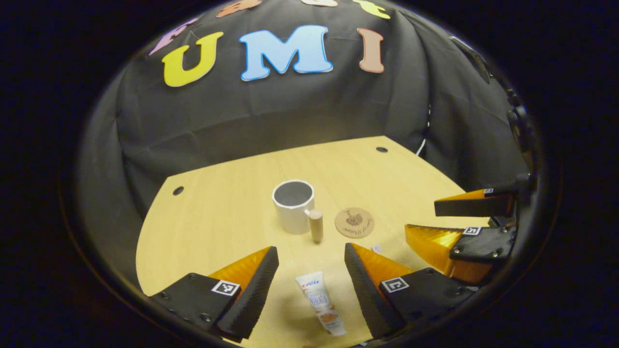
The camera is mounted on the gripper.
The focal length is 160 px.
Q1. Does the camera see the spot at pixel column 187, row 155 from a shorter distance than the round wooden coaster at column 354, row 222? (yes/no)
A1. no

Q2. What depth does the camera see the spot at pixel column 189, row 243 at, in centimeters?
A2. 26.3 cm

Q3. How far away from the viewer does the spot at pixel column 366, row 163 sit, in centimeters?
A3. 51.6 cm

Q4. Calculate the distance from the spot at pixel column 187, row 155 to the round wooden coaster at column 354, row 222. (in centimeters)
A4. 76.2 cm

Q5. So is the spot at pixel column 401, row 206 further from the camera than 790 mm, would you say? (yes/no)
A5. no

